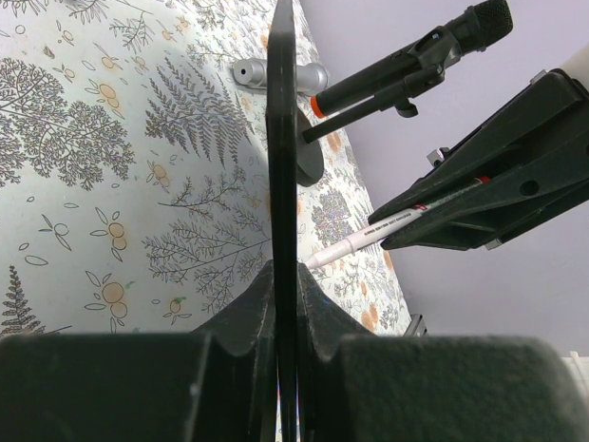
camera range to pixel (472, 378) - 3.1cm
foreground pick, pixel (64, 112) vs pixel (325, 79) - Pixel (64, 112)
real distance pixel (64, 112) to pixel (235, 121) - 18.3cm
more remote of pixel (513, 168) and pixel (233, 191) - Pixel (233, 191)
